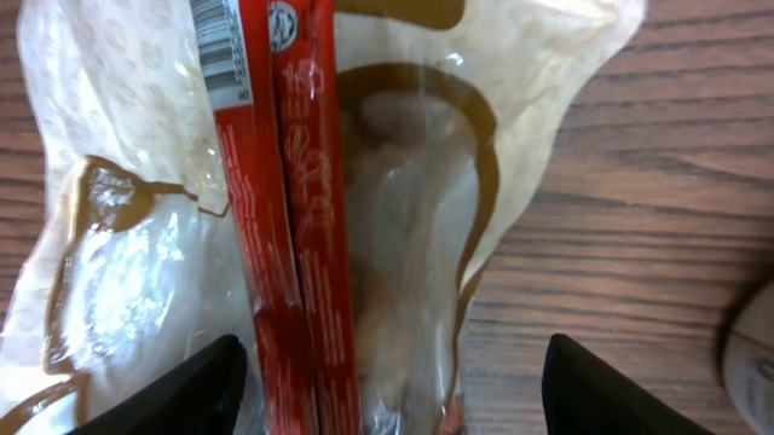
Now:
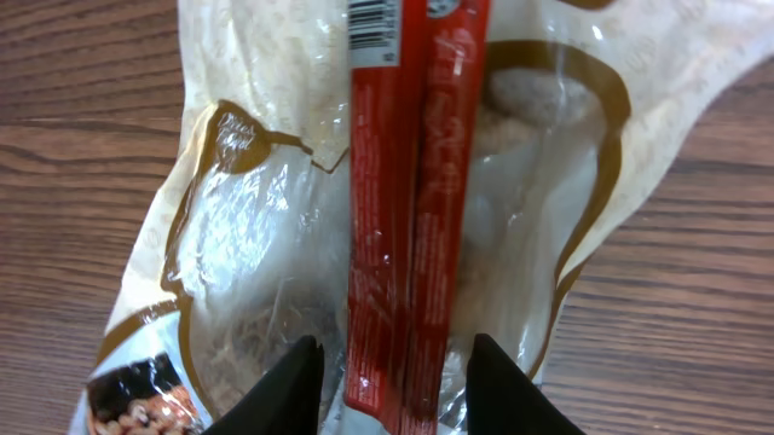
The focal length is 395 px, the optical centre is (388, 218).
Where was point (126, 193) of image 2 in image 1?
out of view
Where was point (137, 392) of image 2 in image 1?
out of view
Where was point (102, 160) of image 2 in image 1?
out of view
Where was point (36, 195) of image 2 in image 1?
out of view
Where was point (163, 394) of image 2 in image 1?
out of view
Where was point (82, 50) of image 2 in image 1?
out of view
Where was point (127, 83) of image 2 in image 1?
out of view
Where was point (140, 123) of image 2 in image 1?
out of view
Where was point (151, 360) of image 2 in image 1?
out of view
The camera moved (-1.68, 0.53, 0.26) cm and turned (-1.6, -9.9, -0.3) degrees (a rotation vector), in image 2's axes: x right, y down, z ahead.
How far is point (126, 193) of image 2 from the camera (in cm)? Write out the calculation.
Match in image 1: out of view, so can't triangulate
Depth by eye ≈ 14.2 cm
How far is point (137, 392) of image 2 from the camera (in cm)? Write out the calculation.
Match in image 1: out of view, so can't triangulate
Depth by eye ≈ 13.9 cm
